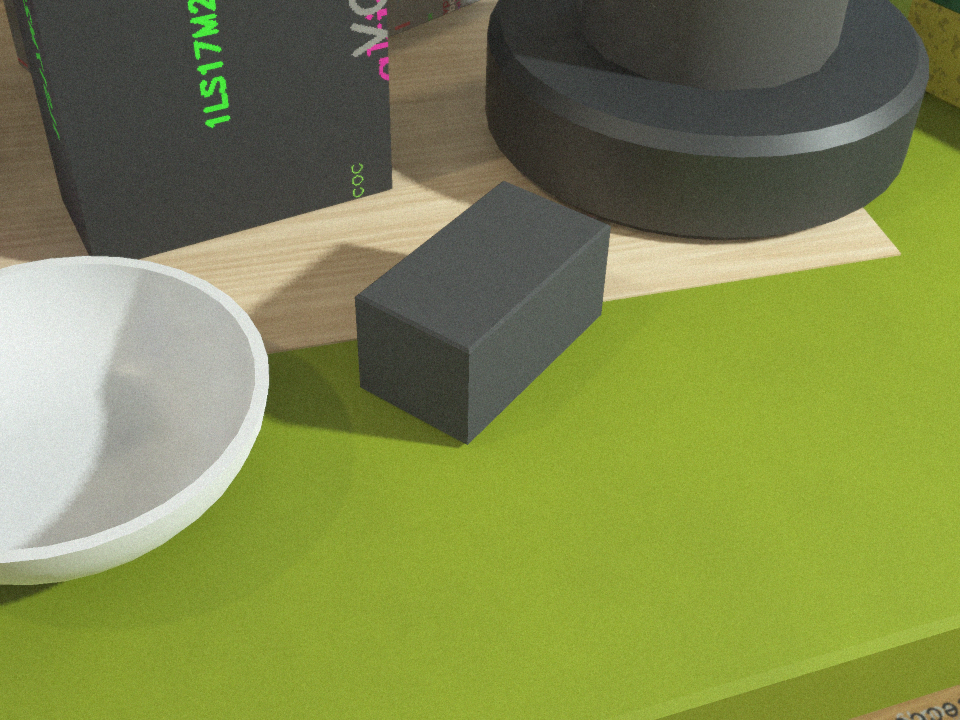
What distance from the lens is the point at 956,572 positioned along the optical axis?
27.7 centimetres

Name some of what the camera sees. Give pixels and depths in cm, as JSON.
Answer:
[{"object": "box", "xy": [481, 309], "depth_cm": 29.2}]

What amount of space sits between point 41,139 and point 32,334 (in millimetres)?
114

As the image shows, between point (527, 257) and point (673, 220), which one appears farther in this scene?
point (673, 220)

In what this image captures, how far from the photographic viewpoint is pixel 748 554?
0.919 ft

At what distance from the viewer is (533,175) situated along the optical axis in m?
0.377

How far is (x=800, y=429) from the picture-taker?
0.309 meters

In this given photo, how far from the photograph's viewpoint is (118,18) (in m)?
0.306

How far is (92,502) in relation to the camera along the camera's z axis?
28.1cm

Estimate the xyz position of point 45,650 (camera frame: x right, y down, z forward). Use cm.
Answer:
(-8.9, 5.9, 25.8)

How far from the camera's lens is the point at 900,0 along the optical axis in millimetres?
482

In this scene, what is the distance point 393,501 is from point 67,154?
0.127 metres

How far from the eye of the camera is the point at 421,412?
1.001 feet

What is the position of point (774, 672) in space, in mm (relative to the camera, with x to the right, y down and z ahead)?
(60, 64, 258)

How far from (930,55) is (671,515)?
218 mm

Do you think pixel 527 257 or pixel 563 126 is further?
pixel 563 126

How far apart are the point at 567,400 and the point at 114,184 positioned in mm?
133

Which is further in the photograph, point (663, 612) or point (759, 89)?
point (759, 89)
